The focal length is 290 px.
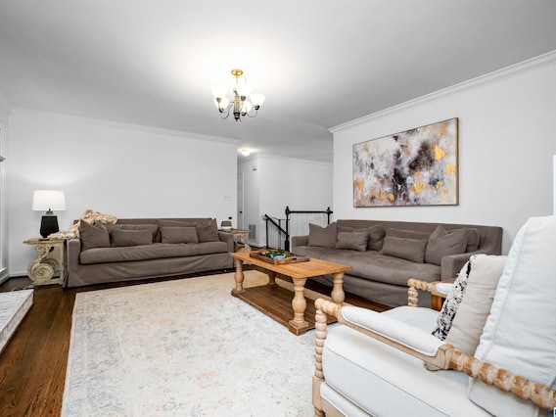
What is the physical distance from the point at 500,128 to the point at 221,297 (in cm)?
368

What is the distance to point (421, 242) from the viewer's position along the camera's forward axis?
3.37 metres

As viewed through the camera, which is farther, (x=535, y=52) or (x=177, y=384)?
(x=535, y=52)

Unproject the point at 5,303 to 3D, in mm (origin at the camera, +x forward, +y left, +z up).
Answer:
(2483, 2458, -860)

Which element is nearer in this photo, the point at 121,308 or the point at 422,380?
the point at 422,380

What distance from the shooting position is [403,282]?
301cm

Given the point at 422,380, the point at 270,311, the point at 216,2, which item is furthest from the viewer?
the point at 270,311

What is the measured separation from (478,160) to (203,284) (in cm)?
376

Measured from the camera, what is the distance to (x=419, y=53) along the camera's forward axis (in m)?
2.87

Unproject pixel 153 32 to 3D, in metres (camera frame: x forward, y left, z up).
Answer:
(2.42, 1.07, 1.50)

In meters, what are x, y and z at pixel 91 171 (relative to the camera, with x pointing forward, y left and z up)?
(4.81, 3.21, 0.63)

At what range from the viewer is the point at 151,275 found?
166 inches

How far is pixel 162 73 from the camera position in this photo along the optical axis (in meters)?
3.15

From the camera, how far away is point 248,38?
2524 mm

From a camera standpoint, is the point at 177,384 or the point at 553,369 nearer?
the point at 553,369

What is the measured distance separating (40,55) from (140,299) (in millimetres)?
2713

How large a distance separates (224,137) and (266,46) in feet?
11.7

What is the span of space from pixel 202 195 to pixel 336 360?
5.10m

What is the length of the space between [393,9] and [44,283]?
4995mm

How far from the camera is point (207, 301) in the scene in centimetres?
316

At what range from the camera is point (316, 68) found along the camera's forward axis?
3.10m

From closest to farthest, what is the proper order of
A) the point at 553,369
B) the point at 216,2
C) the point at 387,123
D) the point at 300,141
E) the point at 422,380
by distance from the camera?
the point at 553,369 < the point at 422,380 < the point at 216,2 < the point at 387,123 < the point at 300,141

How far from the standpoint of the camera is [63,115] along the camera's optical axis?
4554 mm
